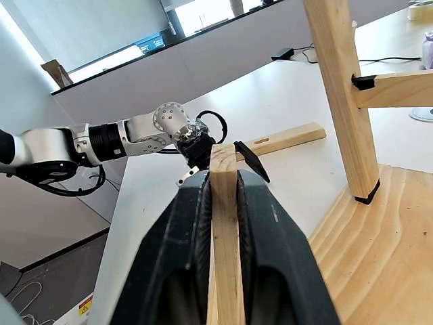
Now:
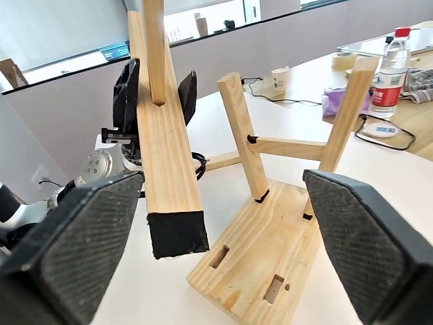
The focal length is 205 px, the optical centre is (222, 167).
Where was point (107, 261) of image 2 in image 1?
on the gripper
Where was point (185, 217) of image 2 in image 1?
moved
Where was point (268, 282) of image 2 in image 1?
out of view
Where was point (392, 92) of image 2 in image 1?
out of view
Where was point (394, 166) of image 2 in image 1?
out of view
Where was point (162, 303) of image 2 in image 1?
out of view
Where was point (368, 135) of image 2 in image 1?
out of view
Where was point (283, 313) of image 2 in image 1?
out of view
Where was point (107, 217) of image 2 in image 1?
on the gripper
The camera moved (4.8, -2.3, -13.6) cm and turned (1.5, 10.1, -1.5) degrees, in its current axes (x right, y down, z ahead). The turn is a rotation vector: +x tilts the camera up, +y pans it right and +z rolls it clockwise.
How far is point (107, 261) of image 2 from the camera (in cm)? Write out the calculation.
Same point in image 1: it moves with the camera, so can't triangulate
Depth by eye ≈ 7.1 cm
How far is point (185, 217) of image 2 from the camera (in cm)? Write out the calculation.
Same point in image 1: it moved, so can't triangulate
Depth by eye ≈ 13.1 cm
